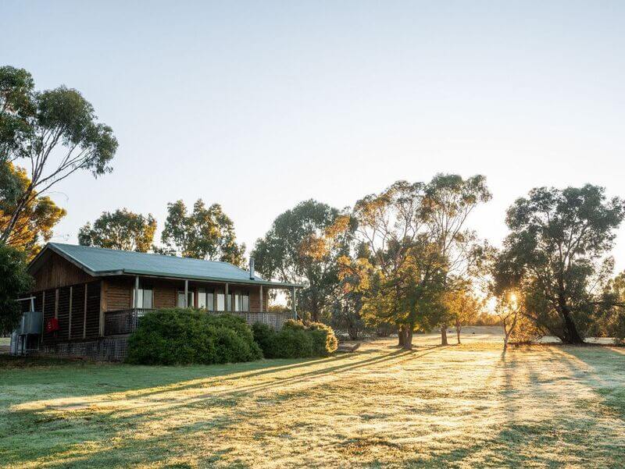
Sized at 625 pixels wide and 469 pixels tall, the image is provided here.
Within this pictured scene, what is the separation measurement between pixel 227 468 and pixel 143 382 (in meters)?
8.55

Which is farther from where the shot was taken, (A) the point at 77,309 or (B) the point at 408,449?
(A) the point at 77,309

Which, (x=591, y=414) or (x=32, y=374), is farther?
(x=32, y=374)

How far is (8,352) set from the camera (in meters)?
30.2

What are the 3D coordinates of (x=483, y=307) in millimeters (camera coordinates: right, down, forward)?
(12705, 5383, 38812)

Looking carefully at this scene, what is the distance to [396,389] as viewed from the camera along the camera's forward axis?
39.4 feet

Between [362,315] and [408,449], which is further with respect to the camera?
[362,315]

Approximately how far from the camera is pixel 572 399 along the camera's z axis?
10.1 metres

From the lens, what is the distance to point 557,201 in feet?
133

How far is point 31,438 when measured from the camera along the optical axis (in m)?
6.76

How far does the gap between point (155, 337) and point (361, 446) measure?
14.9m

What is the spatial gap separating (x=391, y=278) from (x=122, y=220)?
32.7m

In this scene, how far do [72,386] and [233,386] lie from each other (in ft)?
12.2

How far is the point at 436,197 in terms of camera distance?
3750cm

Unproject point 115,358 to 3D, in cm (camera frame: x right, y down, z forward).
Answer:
(-830, 523, 2205)

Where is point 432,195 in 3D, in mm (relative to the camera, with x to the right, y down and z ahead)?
(8570, -2792, 37438)

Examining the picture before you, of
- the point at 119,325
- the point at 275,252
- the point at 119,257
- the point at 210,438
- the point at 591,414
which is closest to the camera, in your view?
the point at 210,438

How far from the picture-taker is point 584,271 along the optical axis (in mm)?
38531

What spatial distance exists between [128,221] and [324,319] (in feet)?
74.9

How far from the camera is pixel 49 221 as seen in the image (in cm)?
3906

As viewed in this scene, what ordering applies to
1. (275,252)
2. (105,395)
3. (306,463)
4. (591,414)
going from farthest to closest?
(275,252)
(105,395)
(591,414)
(306,463)

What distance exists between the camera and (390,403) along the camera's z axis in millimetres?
9695

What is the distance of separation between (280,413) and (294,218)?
49.3m
